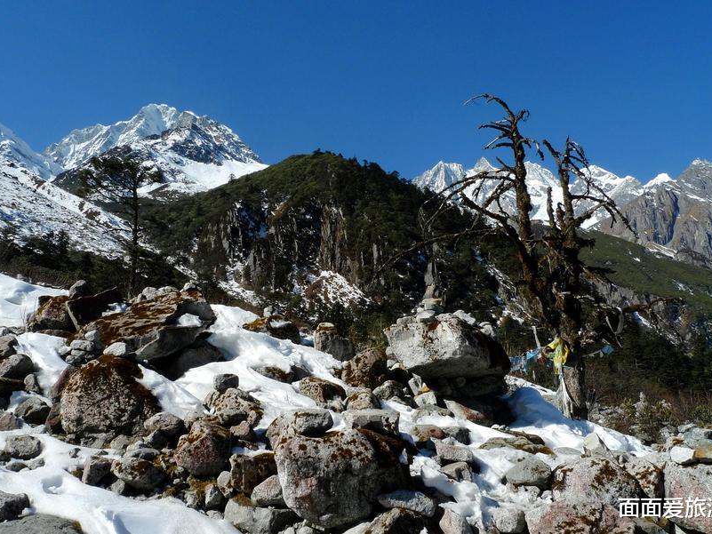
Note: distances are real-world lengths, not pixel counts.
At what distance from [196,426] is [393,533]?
115 inches

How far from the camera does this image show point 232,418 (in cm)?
658

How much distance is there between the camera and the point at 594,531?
4773 mm

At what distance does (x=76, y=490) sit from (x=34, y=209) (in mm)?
85441

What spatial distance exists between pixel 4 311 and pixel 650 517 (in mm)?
13322

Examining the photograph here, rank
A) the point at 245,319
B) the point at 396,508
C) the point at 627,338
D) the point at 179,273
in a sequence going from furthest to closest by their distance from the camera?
the point at 627,338 > the point at 179,273 > the point at 245,319 > the point at 396,508

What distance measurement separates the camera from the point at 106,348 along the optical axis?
320 inches

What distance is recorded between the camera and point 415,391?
9123mm

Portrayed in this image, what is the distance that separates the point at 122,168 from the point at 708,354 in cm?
6885

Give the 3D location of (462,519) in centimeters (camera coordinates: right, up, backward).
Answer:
(114, -271, -497)

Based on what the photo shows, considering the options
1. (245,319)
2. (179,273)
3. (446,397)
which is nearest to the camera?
(446,397)

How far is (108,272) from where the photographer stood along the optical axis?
2880 centimetres

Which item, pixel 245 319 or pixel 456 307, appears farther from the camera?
pixel 456 307

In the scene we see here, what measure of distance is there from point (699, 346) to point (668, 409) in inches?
2275

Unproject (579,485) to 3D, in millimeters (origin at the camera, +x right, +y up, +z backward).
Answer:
(2607, -2562, -5468)

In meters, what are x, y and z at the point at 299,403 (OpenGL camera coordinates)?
(-0.96, -2.29, -7.65)

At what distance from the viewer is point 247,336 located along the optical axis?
9.72 metres

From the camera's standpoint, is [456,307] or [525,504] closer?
[525,504]

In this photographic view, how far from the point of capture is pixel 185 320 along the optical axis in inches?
358

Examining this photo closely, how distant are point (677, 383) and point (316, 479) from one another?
5473cm

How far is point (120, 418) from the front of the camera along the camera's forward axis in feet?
21.7

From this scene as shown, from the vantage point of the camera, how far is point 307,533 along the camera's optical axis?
4.93m
